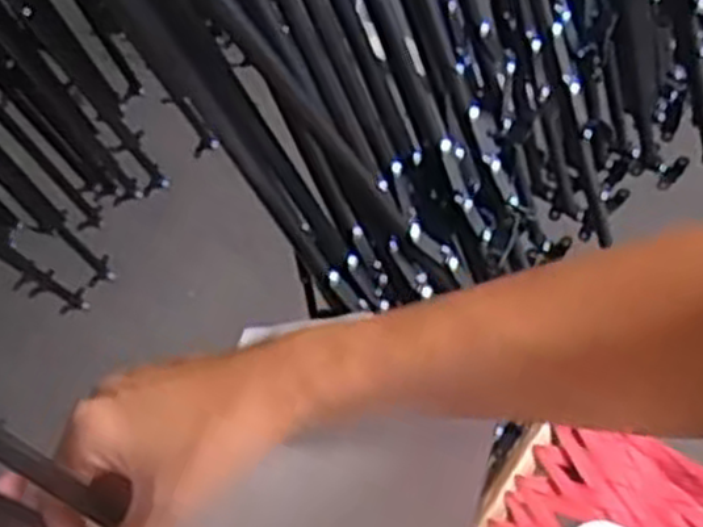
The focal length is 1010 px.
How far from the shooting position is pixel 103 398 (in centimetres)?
37.5

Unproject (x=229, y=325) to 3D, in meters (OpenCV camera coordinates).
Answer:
(-0.177, 0.089, 1.437)

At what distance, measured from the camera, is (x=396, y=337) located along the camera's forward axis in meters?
0.363

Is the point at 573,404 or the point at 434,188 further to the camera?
the point at 434,188

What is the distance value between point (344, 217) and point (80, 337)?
37.74 inches

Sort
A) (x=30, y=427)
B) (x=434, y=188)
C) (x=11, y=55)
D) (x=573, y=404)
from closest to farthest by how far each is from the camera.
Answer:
(x=573, y=404) → (x=434, y=188) → (x=11, y=55) → (x=30, y=427)

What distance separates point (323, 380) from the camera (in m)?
0.363

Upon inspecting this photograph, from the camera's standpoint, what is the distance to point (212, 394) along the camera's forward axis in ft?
1.203

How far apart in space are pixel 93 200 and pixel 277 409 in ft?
2.122

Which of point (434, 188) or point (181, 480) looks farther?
point (434, 188)

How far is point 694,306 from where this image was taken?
0.340m

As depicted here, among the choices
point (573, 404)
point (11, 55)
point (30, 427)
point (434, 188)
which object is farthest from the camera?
point (30, 427)

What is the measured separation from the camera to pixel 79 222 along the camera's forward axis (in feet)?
3.148

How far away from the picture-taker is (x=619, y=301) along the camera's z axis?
13.70 inches

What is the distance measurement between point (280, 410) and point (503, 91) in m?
0.339

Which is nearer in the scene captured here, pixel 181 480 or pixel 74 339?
pixel 181 480

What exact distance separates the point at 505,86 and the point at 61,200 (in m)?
0.480

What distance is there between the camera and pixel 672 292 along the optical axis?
343 mm

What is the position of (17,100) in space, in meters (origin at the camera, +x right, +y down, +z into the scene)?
(-0.284, -0.138, 0.845)

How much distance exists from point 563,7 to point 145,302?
910mm

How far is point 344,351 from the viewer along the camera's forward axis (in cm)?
36.3

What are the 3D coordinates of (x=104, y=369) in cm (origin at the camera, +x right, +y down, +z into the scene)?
(-35.6, 15.3, 142.2)
